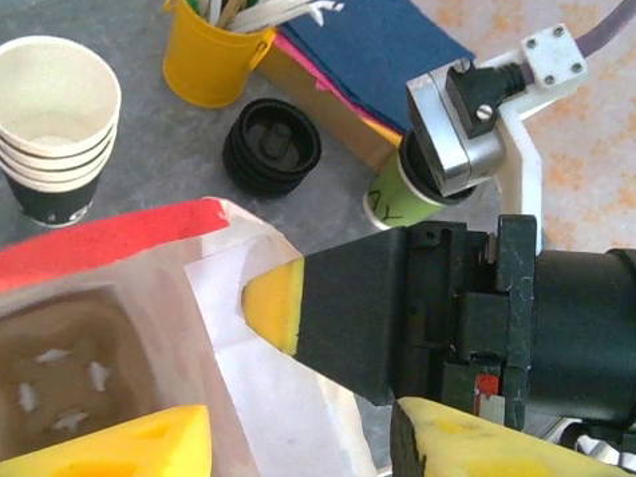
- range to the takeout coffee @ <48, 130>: 366 millimetres
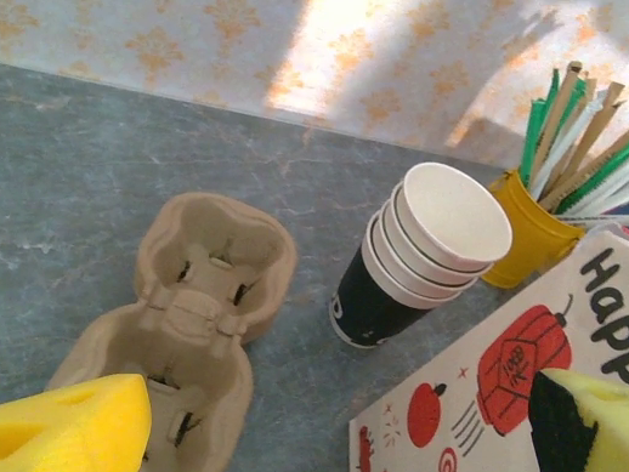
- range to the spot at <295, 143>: 568 millimetres
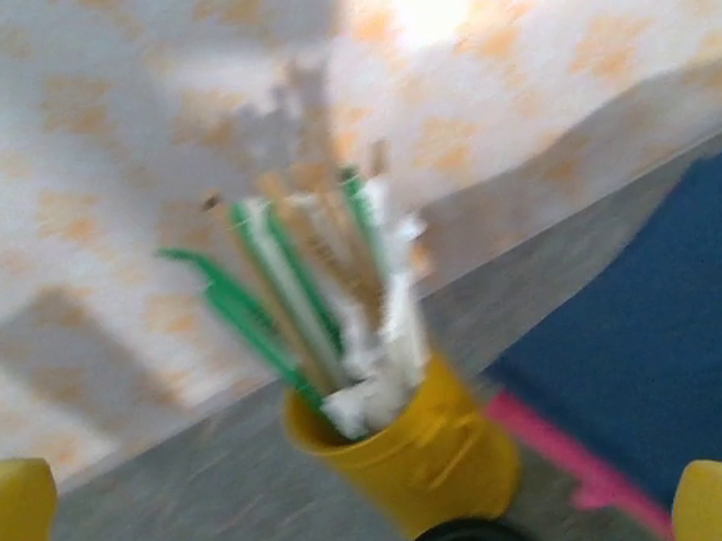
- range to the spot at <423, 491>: 325 millimetres
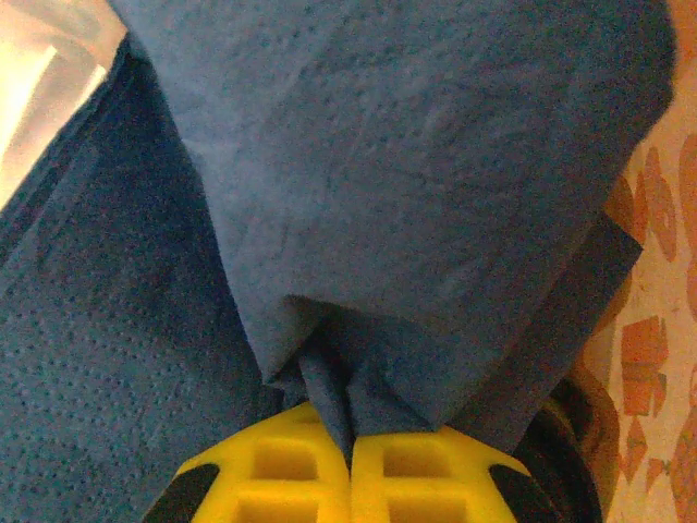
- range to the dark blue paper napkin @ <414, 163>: 62 millimetres
